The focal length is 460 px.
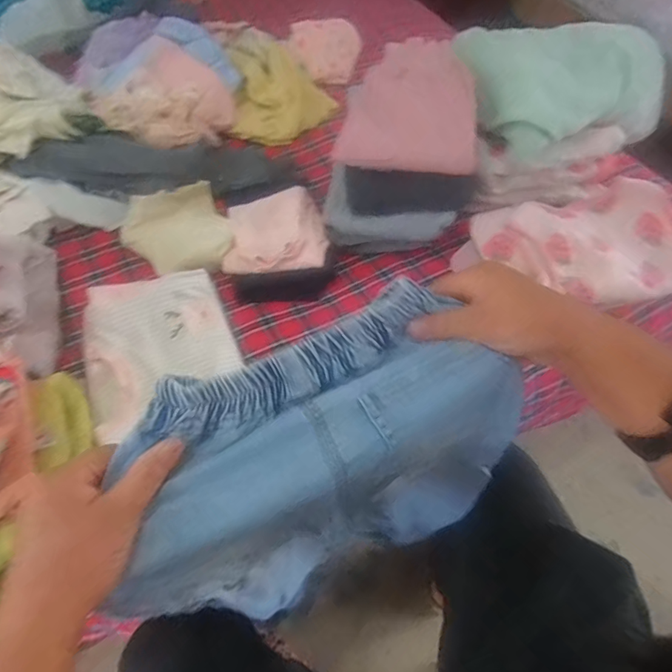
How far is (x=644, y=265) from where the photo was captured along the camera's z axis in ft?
2.067

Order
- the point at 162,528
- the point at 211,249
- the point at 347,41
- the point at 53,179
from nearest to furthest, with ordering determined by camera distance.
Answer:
the point at 162,528
the point at 211,249
the point at 53,179
the point at 347,41

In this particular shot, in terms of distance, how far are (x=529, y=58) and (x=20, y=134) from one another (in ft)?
2.463

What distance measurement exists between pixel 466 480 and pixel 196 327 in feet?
1.263

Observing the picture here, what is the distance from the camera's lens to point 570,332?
325 millimetres

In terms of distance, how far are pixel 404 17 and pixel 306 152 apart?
675 millimetres

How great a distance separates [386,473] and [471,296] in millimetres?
153

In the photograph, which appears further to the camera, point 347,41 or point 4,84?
point 347,41

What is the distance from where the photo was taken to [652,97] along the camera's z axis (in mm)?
739

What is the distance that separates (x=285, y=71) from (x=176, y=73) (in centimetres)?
22.2

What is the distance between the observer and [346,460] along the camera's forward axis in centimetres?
30.7

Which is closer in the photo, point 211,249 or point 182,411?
point 182,411

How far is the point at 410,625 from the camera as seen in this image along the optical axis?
921 mm

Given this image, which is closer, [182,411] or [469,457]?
[182,411]

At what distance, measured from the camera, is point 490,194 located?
0.772 metres

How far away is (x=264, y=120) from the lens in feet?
3.055

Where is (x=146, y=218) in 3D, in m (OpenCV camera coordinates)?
(-0.307, -0.190, 0.742)

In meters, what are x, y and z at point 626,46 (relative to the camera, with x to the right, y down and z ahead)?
(0.439, -0.438, 0.693)

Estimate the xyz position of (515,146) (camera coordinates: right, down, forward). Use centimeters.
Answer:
(27.6, -29.2, 70.7)

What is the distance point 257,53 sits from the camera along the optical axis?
981 millimetres

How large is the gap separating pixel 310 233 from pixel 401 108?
0.692ft

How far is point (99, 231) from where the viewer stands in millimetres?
761

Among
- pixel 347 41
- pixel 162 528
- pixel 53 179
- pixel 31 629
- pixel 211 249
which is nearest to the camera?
pixel 31 629
